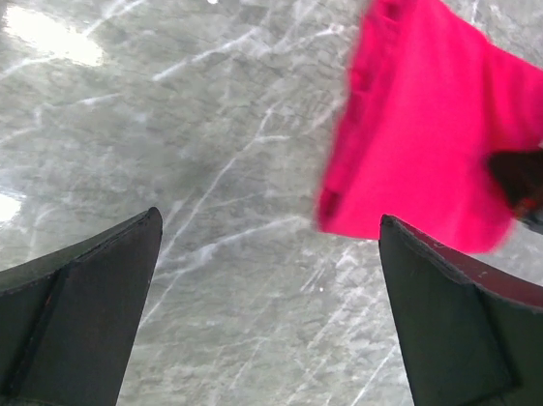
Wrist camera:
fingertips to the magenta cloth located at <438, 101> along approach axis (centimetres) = 20
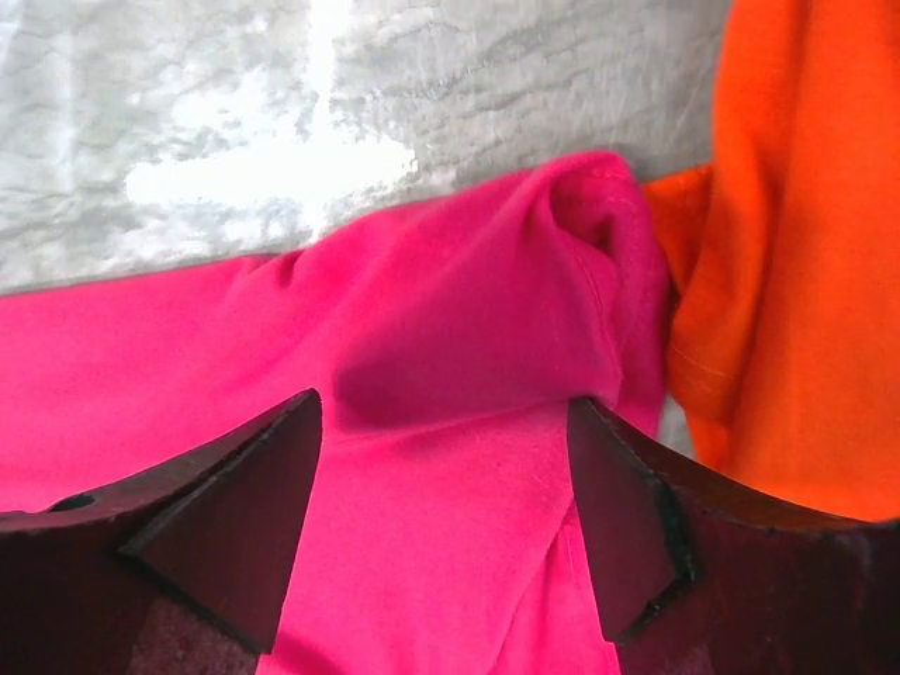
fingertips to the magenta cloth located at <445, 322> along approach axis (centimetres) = 1
